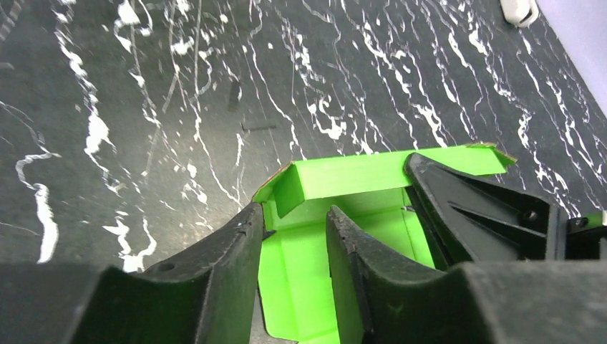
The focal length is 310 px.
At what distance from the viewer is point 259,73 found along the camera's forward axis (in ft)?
0.92

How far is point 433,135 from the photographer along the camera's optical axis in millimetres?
339

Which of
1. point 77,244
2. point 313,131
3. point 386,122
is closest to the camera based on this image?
point 77,244

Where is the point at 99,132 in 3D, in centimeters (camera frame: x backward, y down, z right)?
(-21.4, -2.9, -13.8)

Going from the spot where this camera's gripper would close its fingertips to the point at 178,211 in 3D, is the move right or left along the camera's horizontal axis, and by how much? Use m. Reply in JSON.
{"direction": "left", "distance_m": 0.081}

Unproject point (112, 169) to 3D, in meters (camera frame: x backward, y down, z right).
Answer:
(-0.209, -0.004, -0.126)

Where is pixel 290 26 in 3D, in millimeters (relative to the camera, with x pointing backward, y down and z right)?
(-313, -150, -8)

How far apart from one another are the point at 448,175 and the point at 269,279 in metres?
0.14

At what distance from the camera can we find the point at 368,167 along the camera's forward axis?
182mm

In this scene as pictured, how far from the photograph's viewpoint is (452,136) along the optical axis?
0.35 m

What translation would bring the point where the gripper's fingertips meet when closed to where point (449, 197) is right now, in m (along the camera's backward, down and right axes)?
(-0.026, -0.005, 0.089)

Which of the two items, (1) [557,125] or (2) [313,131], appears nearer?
(2) [313,131]

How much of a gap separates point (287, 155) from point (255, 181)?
0.04 meters

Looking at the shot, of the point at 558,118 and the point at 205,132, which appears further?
the point at 558,118

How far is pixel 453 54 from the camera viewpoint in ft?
1.33

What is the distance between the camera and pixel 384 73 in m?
0.34

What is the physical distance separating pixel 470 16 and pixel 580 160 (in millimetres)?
260

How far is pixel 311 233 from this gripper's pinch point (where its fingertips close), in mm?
102

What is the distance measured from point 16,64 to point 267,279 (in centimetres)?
22.7

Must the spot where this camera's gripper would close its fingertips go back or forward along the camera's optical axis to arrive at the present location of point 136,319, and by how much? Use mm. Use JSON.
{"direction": "back", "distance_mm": 108}

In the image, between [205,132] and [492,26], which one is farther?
[492,26]

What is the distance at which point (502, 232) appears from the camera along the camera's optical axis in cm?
16.8

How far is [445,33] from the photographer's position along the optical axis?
415 mm

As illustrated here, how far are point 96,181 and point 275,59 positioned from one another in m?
0.18

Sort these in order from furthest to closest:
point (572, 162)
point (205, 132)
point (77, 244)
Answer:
1. point (572, 162)
2. point (205, 132)
3. point (77, 244)

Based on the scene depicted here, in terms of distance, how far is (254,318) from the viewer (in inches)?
8.30

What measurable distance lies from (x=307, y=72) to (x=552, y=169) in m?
0.35
